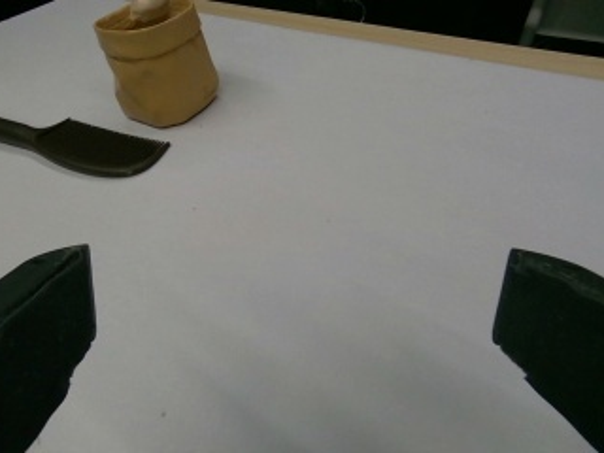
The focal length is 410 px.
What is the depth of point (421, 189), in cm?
24.8
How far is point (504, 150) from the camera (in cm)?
26.6
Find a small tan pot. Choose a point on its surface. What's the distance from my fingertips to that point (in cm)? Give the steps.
Where the fingertips would meet: at (284, 250), depth: about 11.2 cm
Small tan pot: at (157, 53), depth: about 28.8 cm
Forward = object depth - fingertip depth = 28.8 - 11.2 = 17.6 cm
Right of the fingertips: about -7.6 cm
Down from the fingertips: about -12.8 cm
Total distance = sqrt(forward^2 + right^2 + down^2) = sqrt(17.6^2 + (-7.6)^2 + (-12.8)^2) = 23.1 cm
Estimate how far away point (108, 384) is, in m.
0.18
